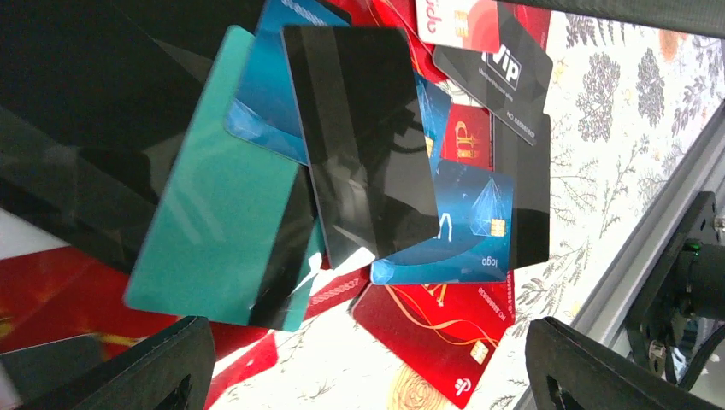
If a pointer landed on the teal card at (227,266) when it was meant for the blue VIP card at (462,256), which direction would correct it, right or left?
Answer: Right.
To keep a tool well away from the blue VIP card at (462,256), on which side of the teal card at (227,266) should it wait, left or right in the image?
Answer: Left.
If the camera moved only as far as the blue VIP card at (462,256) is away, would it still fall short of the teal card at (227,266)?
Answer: No.
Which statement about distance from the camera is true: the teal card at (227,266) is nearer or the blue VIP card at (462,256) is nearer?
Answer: The teal card is nearer.
